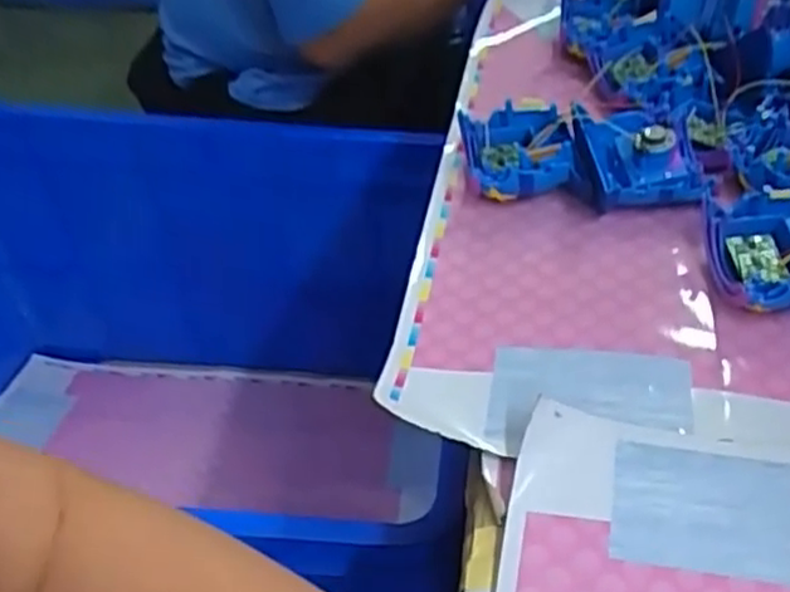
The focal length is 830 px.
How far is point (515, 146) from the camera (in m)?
0.555
